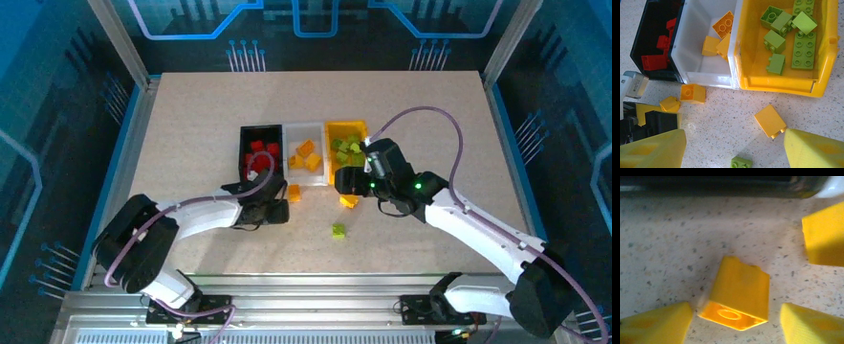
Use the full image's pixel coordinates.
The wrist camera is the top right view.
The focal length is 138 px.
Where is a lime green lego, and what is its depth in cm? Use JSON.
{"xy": [741, 163], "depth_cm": 21.5}
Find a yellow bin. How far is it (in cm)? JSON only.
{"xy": [781, 85], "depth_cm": 20.0}
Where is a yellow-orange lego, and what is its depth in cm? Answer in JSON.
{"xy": [770, 121], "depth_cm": 20.1}
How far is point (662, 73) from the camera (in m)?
0.294
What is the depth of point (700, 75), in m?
0.251
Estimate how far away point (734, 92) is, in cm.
26.6
